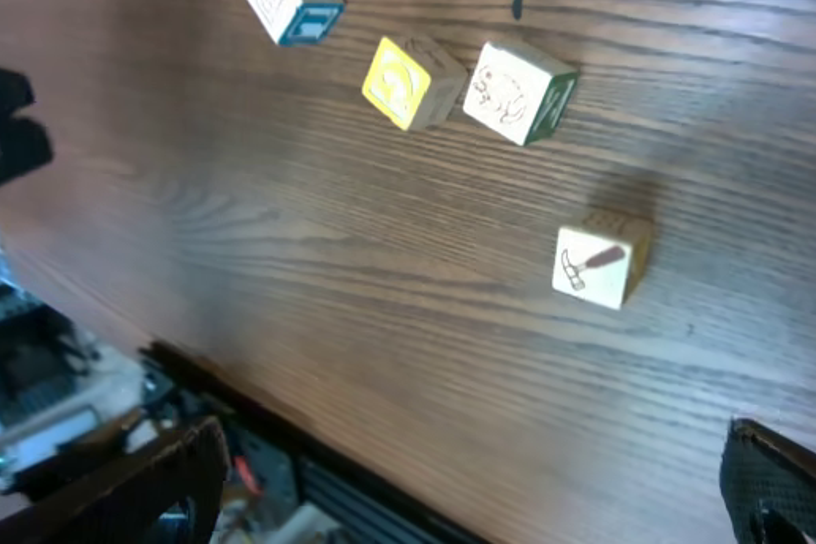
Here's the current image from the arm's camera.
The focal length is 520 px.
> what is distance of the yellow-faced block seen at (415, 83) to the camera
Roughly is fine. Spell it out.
twenty-two centimetres
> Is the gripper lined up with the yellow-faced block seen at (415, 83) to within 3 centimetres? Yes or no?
no
